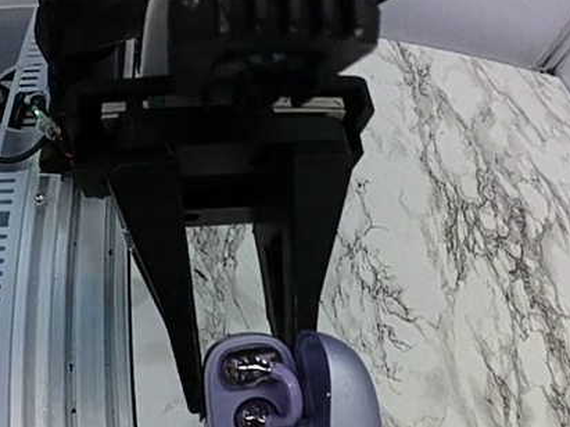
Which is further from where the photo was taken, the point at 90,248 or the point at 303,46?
the point at 90,248

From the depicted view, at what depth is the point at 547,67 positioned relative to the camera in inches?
31.08

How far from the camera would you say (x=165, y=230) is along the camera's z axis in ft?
0.426

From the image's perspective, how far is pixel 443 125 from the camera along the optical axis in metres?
0.551

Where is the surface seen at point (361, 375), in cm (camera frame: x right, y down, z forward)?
(2.0, 4.2, 11.8)

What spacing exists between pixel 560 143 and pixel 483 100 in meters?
0.142

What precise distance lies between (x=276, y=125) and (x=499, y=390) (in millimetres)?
360

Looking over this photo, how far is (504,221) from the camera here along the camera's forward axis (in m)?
0.494

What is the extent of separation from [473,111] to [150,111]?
1.797 ft

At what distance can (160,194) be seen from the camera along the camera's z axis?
0.129 metres

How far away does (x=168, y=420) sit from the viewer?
0.300 m

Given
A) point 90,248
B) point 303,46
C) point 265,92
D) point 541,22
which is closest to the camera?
point 303,46

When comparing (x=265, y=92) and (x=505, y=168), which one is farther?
(x=505, y=168)

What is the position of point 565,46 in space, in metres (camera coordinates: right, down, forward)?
(0.517, -0.303, 0.740)

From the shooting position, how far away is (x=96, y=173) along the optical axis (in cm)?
15.0

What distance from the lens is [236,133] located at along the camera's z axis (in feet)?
0.457

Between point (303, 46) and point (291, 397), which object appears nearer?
point (303, 46)

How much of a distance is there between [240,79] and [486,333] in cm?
39.6

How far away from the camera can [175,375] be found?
0.319 m

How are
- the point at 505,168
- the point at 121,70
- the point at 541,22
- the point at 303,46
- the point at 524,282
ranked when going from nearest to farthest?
the point at 303,46
the point at 121,70
the point at 524,282
the point at 505,168
the point at 541,22

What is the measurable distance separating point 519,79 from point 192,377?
0.728m

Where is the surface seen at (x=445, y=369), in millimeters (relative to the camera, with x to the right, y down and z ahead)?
(138, 132, 379)

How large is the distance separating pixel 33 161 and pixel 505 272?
18.33 inches
